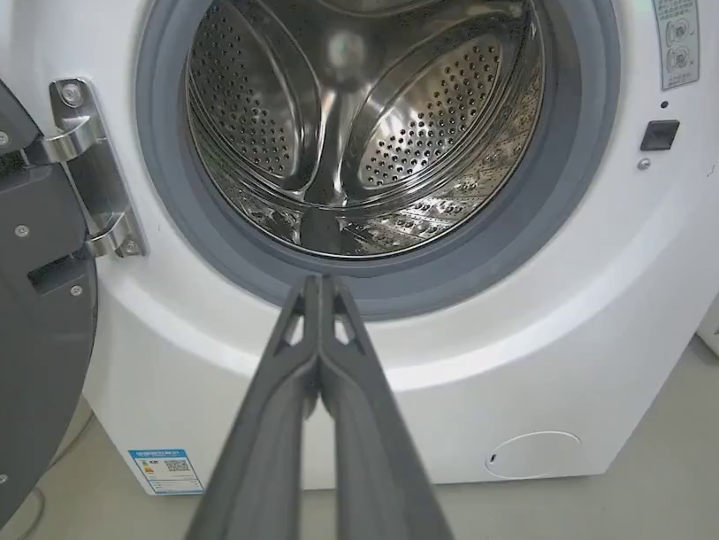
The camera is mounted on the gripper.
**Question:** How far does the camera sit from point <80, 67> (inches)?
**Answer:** 10.6 in

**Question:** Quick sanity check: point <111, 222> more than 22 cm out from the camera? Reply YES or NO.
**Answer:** YES

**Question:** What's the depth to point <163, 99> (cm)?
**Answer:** 28.3 cm

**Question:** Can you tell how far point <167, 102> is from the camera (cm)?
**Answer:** 28.5 cm

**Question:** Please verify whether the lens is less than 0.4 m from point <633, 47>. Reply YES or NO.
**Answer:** YES

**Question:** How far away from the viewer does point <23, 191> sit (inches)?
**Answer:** 9.7 in

